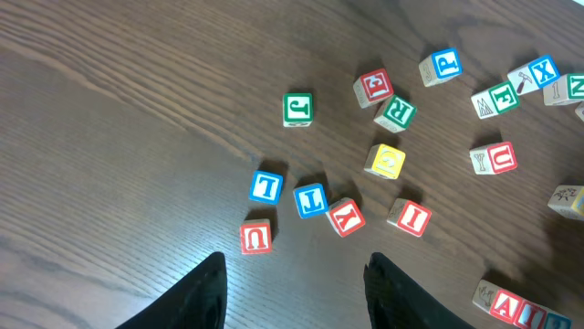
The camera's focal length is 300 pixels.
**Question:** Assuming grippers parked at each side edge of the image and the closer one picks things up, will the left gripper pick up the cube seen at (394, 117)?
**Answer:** no

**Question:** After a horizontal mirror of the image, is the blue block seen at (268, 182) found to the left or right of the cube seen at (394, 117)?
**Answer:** right

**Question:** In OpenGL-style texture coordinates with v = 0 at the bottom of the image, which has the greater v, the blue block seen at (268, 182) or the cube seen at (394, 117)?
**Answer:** the cube

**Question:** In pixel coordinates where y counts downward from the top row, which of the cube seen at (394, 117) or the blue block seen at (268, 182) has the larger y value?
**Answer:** the blue block

